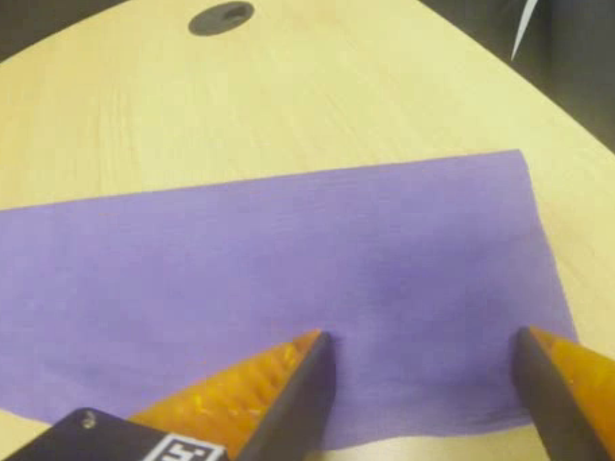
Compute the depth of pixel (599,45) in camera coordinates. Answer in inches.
14.3
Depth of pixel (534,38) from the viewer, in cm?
45.7
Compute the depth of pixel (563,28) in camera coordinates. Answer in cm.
39.3
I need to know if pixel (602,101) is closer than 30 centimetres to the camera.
no
